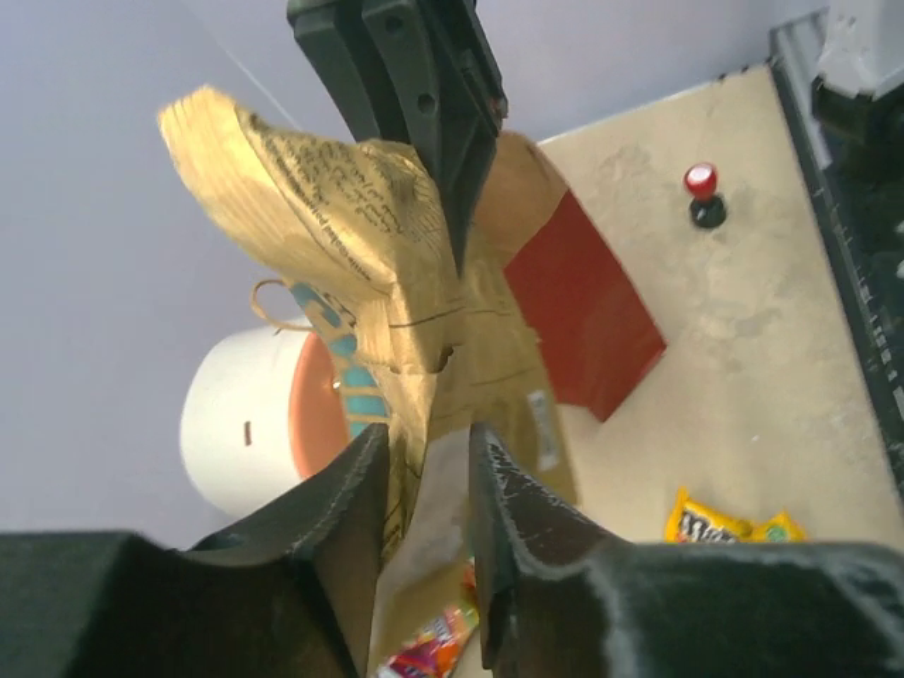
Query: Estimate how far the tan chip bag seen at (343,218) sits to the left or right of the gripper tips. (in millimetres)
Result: Left: 21 mm
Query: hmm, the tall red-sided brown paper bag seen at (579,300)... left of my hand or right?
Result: Right
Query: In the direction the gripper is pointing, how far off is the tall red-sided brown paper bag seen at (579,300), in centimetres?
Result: Around 26.5 cm
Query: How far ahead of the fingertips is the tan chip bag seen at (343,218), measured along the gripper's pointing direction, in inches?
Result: Around 1.5 in
